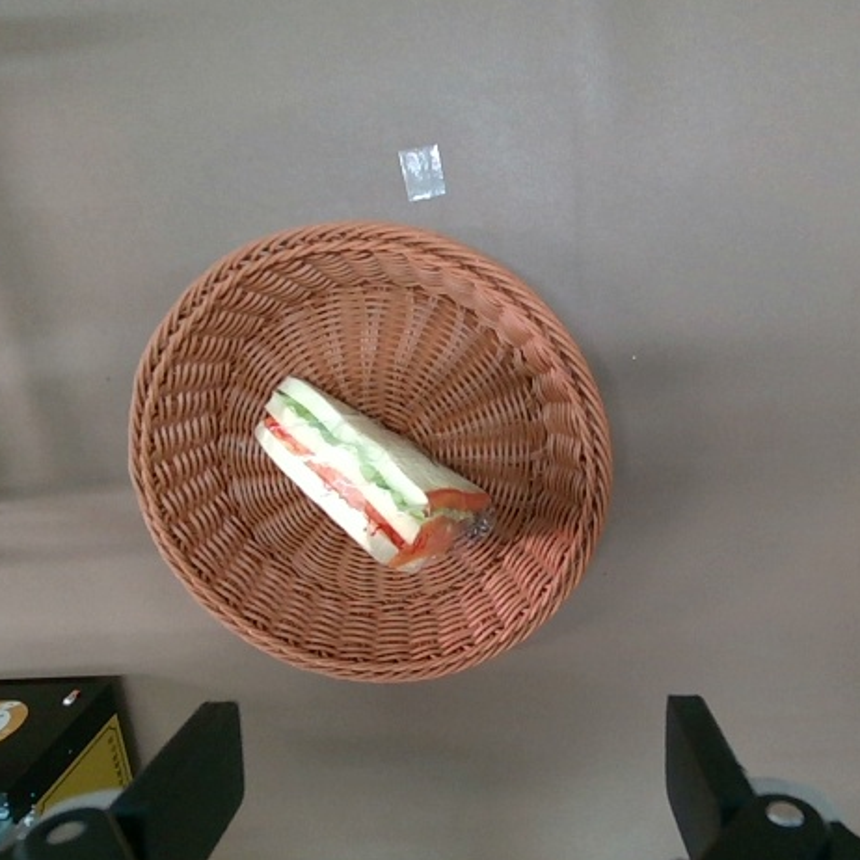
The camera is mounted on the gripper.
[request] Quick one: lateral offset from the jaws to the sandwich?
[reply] 60mm to the left
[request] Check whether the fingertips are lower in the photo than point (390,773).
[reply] no
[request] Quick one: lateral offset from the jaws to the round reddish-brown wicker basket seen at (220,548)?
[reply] 177mm to the left
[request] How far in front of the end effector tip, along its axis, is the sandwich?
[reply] about 237mm
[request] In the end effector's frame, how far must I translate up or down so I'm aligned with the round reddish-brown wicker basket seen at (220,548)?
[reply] 71mm down
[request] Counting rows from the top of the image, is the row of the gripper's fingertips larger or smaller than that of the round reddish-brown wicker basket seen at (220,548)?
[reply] larger
